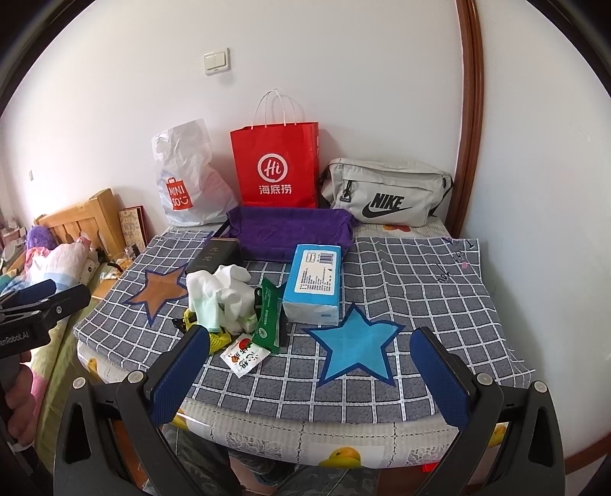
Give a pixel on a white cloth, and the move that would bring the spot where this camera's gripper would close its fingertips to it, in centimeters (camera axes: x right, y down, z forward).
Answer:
[225,286], offset (-13.5, 0.7, 22.7)

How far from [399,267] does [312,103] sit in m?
0.528

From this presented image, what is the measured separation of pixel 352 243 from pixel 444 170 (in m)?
0.451

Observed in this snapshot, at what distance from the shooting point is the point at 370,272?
0.487m

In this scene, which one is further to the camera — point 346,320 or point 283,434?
point 346,320

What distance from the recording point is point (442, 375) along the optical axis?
0.073 meters

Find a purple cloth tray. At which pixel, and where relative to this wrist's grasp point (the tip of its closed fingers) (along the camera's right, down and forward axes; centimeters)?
[294, 229], offset (-4.3, -11.8, 50.3)

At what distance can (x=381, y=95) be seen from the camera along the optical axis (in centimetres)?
55.4

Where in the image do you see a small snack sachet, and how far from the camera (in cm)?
[244, 355], 33.3 cm

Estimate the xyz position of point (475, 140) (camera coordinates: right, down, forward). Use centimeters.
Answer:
(52.2, -37.6, 53.8)

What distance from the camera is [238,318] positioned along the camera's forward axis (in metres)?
0.369

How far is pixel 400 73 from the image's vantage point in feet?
1.644

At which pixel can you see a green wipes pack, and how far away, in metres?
(267, 317), 0.362 metres

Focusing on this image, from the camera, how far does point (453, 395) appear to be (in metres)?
0.063

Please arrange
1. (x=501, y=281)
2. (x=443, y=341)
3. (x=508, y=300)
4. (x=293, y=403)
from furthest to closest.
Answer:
1. (x=501, y=281)
2. (x=508, y=300)
3. (x=443, y=341)
4. (x=293, y=403)

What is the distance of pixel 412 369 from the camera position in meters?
0.304

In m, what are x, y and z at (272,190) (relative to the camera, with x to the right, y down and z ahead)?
(-0.109, -0.199, 0.652)

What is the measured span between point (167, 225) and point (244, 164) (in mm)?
540

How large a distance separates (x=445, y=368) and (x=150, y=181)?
1.059 metres

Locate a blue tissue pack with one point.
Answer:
(315,282)

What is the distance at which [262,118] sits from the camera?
2.052ft

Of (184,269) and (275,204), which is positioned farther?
(275,204)
